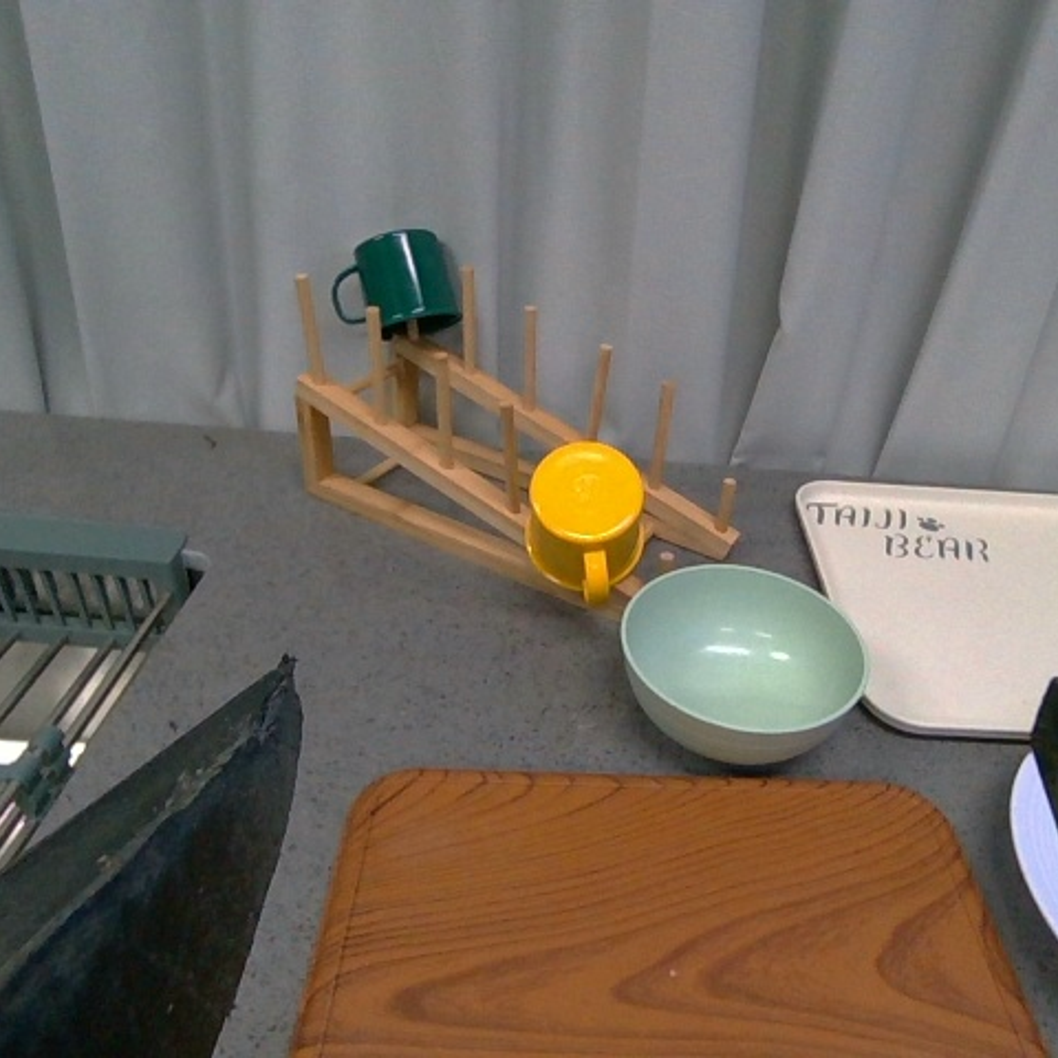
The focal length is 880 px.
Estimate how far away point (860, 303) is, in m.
0.684
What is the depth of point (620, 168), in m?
0.650
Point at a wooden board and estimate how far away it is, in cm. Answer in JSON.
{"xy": [646, 929], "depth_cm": 39.1}
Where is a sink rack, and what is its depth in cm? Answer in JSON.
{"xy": [7, 664], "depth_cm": 60.5}
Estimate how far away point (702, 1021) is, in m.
0.358
